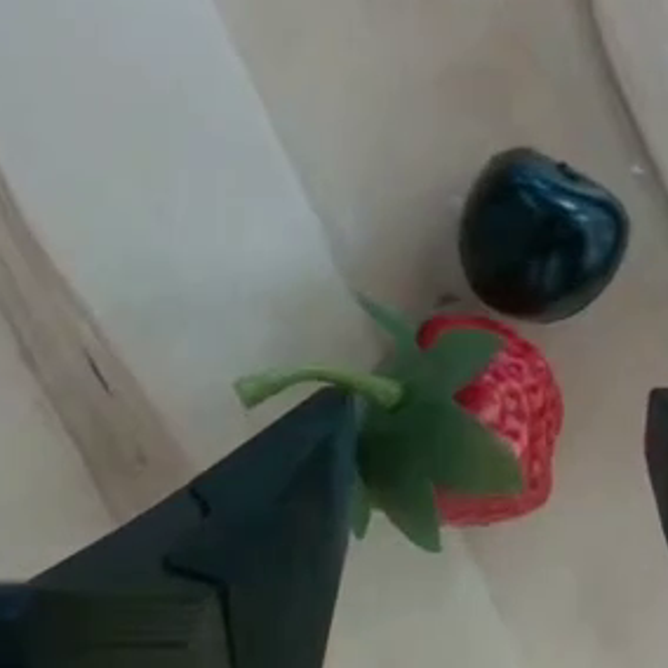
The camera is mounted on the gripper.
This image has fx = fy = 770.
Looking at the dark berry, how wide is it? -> The dark berry: about 2.4 centimetres.
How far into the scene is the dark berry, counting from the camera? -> The camera is 10.7 centimetres from the dark berry.
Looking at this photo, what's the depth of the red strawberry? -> It's about 11.0 centimetres away.
